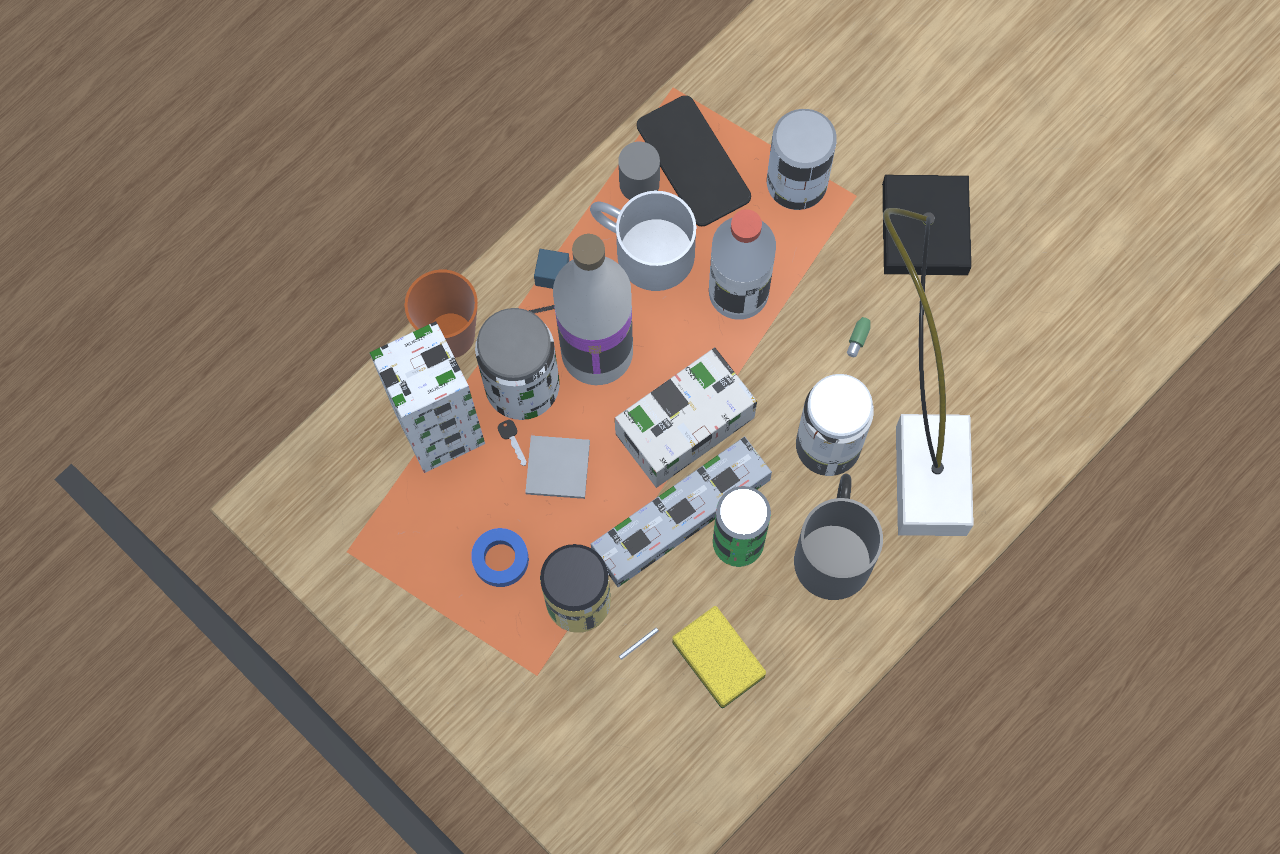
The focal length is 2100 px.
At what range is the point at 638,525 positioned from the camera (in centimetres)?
212.0

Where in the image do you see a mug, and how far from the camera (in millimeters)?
(652, 238), 2240 millimeters

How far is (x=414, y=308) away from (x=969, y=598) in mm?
1092

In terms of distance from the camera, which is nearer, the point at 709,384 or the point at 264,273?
the point at 709,384

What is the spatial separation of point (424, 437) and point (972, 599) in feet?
3.640

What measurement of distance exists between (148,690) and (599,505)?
1.004m

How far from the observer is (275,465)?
7.148 feet

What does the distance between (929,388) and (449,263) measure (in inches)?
41.63

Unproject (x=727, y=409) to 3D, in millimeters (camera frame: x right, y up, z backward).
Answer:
(89, 18, -2125)

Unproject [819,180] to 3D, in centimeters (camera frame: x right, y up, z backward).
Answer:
(18.7, 25.7, -218.3)

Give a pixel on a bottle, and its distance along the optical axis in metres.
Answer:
[741, 265], 2.079 metres

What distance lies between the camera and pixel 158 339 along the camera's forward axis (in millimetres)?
3028

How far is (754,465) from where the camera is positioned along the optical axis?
2136 mm

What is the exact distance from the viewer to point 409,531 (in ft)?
7.079

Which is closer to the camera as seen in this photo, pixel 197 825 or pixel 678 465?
pixel 678 465

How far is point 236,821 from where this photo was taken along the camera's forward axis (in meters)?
2.838

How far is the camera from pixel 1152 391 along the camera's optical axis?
86.39 inches

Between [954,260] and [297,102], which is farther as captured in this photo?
[297,102]

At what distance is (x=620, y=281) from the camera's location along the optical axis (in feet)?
6.592
